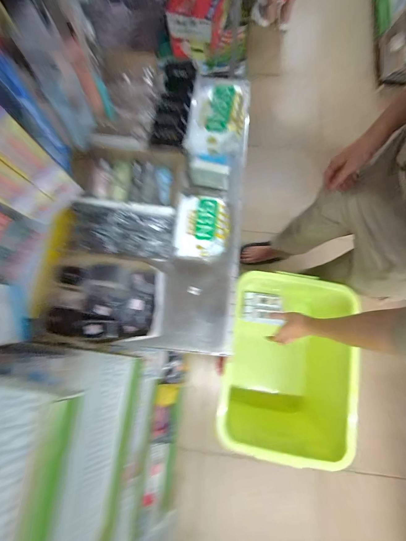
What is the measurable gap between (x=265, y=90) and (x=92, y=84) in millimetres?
1794

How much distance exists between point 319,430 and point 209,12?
2.09 meters

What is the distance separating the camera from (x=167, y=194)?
600 millimetres

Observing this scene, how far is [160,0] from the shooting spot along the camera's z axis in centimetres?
122.9

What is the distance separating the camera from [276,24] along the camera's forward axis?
5.795 ft

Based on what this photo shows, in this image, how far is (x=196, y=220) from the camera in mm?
537

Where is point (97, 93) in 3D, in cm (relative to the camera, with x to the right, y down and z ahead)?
(-24.7, -41.6, 53.5)

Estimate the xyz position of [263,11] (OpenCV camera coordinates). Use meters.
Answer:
(0.440, -1.888, 1.662)

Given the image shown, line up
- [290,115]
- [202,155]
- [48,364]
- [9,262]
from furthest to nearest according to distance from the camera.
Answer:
[290,115] → [202,155] → [48,364] → [9,262]

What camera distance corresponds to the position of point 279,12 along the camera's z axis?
1.71m

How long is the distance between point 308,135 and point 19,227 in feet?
7.73

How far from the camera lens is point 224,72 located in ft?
4.65

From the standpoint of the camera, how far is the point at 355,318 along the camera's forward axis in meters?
0.51

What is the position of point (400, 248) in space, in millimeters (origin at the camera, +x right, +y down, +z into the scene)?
(459, -51, 529)

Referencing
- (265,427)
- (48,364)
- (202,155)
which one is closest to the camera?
(48,364)

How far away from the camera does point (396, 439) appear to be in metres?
1.09

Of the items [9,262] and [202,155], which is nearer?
[9,262]

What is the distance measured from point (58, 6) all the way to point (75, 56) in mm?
94

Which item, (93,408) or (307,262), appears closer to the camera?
(93,408)

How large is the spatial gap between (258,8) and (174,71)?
1.74m

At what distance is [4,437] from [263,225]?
1.39 m

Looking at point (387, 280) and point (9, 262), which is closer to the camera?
point (9, 262)

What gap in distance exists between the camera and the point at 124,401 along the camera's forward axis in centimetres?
52.7
